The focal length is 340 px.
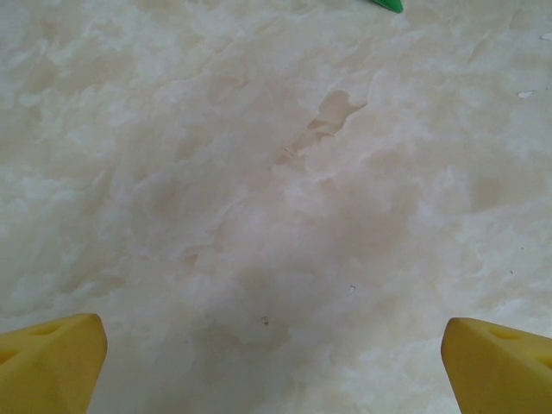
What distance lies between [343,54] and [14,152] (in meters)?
0.294

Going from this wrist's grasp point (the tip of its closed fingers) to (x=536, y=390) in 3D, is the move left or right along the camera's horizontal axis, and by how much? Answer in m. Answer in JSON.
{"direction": "right", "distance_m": 0.049}

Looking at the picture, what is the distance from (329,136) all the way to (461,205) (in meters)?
0.098

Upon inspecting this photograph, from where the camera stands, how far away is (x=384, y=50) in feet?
0.851

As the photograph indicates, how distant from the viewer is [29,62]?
327 mm

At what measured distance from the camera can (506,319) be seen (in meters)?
0.191

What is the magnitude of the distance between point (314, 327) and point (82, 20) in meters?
0.357

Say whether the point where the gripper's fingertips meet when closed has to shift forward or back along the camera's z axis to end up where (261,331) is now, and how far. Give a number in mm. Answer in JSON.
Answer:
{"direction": "forward", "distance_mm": 120}

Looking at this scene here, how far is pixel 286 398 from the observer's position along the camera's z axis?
0.199 metres

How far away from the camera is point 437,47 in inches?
9.91

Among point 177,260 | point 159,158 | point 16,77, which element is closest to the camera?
point 177,260

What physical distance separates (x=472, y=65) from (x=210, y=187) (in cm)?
20.9

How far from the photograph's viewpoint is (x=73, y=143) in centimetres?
28.6

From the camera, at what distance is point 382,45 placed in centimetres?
26.1

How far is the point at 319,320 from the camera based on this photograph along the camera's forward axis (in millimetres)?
209

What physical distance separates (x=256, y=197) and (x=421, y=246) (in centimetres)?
11.3

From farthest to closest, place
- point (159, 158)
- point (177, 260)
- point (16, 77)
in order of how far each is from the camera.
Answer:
point (16, 77)
point (159, 158)
point (177, 260)

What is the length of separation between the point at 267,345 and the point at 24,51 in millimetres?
363

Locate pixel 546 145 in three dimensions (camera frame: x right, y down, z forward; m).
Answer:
(0.178, -0.042, 0.216)

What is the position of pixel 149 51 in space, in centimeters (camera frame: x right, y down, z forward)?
(-10.8, -14.3, 30.3)

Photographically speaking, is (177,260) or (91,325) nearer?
(91,325)

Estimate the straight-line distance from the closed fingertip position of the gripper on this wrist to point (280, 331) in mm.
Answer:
125

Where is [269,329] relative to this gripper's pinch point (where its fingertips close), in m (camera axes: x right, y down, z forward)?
(-0.001, 0.041, 0.119)

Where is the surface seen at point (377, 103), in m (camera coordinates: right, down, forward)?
(0.078, -0.077, 0.247)

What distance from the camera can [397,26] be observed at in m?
0.264

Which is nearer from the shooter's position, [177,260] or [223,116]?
[177,260]
